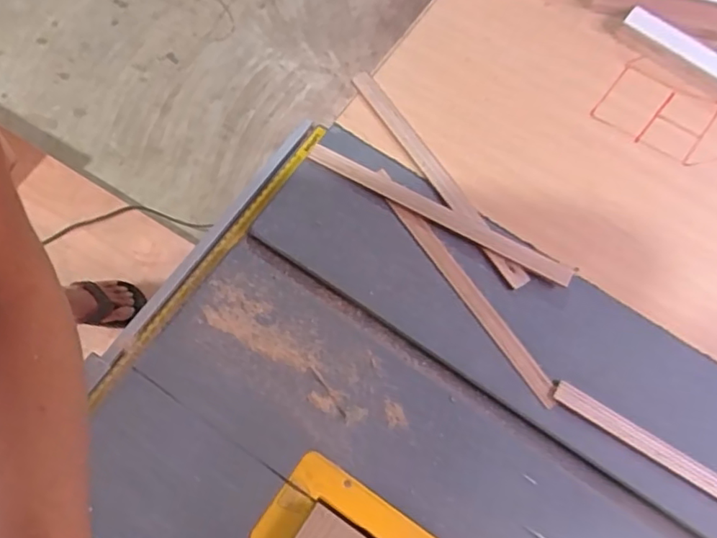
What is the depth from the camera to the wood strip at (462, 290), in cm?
55.7
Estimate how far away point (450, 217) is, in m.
0.573
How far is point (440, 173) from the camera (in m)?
0.587
